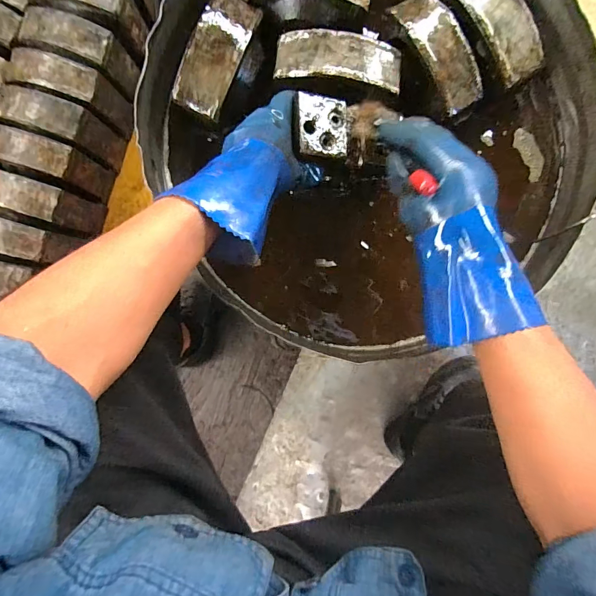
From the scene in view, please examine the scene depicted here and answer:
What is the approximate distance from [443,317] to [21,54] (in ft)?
2.887

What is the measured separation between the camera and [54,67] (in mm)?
692

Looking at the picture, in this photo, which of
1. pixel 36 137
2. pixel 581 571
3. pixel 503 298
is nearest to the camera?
pixel 581 571

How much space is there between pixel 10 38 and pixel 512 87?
0.875 m

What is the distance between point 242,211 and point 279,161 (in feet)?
0.275

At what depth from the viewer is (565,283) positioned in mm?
820

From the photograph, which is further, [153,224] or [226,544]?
[153,224]

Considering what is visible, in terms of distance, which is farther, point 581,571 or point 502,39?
point 502,39

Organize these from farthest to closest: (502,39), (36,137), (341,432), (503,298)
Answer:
(341,432) > (36,137) > (502,39) > (503,298)

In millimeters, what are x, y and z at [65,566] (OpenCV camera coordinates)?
(-125, 145, 212)

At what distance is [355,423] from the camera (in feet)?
2.712

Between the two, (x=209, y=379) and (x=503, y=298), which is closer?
(x=503, y=298)

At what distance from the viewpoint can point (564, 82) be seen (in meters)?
0.481

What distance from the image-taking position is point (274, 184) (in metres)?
0.371

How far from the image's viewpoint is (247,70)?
0.458 metres

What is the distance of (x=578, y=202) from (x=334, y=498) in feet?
2.414

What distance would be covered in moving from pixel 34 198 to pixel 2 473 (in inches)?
26.00

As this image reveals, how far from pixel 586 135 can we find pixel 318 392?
2.169ft

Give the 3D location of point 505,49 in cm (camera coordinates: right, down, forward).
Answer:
(26.3, -31.4, 43.6)

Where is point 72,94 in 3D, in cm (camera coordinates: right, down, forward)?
(-41.3, -37.7, 69.9)

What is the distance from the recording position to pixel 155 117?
488 mm

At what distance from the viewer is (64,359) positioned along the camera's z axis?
25.5 cm

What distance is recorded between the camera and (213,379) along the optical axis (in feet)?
2.778
